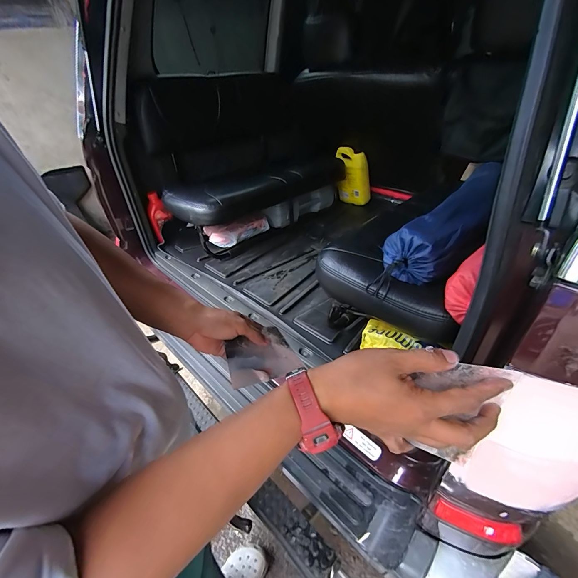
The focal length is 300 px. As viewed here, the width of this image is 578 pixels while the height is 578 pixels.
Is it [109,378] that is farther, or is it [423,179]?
[423,179]

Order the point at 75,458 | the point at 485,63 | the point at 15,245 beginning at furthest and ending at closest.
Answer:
the point at 485,63 > the point at 75,458 > the point at 15,245

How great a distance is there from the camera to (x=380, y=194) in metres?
1.55

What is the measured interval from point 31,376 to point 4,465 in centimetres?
5.5

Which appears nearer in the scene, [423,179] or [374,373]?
[374,373]

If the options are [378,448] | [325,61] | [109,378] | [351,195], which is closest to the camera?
[109,378]

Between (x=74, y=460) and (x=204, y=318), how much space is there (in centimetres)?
23.9

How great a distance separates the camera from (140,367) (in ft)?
1.10

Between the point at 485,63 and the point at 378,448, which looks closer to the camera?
the point at 378,448

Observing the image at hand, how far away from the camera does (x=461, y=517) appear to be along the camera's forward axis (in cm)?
43.2

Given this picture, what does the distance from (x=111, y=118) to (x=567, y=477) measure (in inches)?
53.48

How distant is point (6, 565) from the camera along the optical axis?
16.3 centimetres

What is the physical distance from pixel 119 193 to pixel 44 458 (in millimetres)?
1145

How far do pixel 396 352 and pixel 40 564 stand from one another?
0.29m

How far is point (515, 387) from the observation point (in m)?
0.28

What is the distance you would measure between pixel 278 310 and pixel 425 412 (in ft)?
2.19

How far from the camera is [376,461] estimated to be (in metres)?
0.64

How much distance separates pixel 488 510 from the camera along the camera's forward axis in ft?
1.30

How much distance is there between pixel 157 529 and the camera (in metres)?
0.21

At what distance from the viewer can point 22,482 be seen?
191mm

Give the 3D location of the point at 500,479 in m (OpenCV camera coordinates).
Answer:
(0.248, 0.224, 0.347)

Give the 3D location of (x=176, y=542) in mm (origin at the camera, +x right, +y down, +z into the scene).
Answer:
(-80, 180, 209)

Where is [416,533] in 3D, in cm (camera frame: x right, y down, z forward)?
(21.5, 41.2, 49.6)
